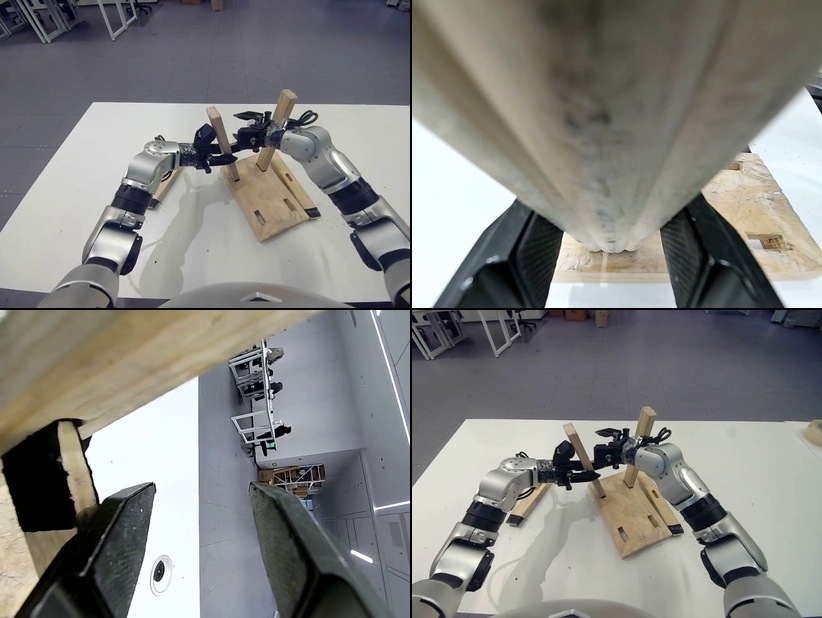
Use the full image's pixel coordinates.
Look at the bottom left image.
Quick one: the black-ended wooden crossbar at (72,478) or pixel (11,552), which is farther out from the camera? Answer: Pixel (11,552).
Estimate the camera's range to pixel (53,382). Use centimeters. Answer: Approx. 5.4 centimeters.
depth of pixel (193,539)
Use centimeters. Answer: Approx. 35.7 centimeters.
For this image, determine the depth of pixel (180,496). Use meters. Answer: Approx. 0.337 meters.
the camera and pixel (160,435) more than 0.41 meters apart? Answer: No.
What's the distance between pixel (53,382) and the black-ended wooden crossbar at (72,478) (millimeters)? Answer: Approx. 31 millimeters.
